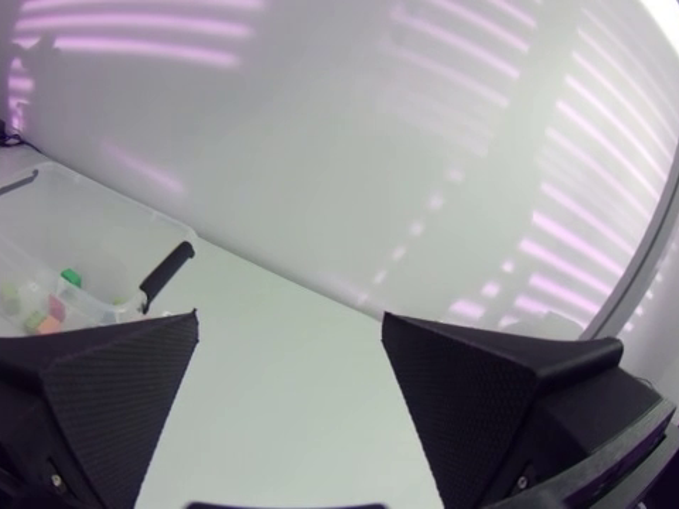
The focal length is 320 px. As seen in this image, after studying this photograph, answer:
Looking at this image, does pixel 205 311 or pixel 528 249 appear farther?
pixel 528 249

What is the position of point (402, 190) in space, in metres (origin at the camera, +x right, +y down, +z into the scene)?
(0.131, -0.130, 0.644)

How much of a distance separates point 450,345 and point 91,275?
497 mm

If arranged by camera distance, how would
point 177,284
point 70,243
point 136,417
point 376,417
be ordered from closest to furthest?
point 136,417 → point 70,243 → point 376,417 → point 177,284

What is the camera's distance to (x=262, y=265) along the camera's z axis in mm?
724

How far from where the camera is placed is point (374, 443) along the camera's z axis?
0.44 meters

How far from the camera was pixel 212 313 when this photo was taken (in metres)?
0.51

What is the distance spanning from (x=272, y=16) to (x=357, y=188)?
0.40 meters

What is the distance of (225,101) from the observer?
57.5cm

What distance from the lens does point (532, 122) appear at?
56.7 centimetres

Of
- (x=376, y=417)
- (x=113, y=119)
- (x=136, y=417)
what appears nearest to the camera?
(x=136, y=417)

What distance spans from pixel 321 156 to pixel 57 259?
526 mm

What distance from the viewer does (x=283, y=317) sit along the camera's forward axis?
600 millimetres

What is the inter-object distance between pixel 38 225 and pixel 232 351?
0.37 metres

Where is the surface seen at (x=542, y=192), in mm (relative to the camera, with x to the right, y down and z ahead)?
(475, -132, 629)

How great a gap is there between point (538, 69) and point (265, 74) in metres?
0.59

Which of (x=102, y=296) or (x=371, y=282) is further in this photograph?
(x=371, y=282)

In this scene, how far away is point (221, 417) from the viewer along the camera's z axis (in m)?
0.36

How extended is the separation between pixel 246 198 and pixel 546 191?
685 mm

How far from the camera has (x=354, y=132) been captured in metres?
0.60

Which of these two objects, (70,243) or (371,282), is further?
(371,282)

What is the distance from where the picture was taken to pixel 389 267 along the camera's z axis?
0.72 metres

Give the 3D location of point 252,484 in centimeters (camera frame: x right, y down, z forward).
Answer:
(-9.0, 27.3, 29.8)
